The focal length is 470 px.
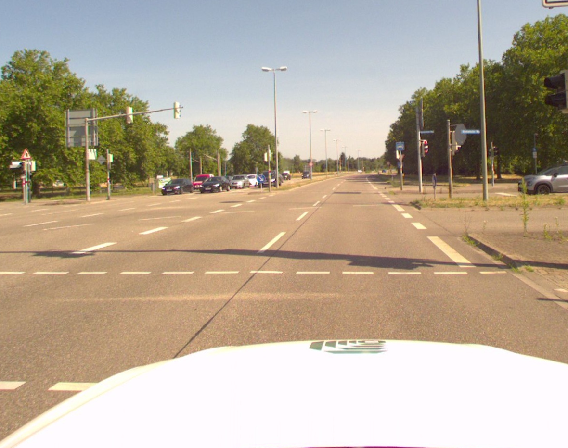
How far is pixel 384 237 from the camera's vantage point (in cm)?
1069

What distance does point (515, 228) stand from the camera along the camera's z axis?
37.4ft

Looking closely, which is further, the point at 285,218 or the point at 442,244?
the point at 285,218

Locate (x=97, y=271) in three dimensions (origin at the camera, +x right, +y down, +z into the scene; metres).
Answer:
(-2.92, 0.71, 8.08)

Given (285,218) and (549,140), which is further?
(549,140)

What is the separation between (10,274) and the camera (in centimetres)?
818

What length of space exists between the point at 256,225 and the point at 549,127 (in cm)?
3605

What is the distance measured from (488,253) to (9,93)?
185 feet

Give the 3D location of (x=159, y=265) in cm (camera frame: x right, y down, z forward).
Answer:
(-205, 66, 839)

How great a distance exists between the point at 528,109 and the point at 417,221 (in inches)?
1316

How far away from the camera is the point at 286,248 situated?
9.64 meters

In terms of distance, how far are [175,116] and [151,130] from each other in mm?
35940

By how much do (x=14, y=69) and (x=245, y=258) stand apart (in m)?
55.9

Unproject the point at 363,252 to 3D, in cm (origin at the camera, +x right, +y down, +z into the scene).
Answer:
(154, 52, 882)

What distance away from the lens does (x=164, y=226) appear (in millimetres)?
14618

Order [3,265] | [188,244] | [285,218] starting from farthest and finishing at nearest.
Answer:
1. [285,218]
2. [188,244]
3. [3,265]

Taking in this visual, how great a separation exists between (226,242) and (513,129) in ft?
137

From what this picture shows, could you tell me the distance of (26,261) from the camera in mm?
9198

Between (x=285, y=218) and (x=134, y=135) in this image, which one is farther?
(x=134, y=135)

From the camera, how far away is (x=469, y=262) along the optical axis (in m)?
7.52

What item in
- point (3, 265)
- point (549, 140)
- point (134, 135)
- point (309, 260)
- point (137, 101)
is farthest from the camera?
point (137, 101)

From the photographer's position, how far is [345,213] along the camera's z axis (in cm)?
1683

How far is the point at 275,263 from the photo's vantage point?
8.10m
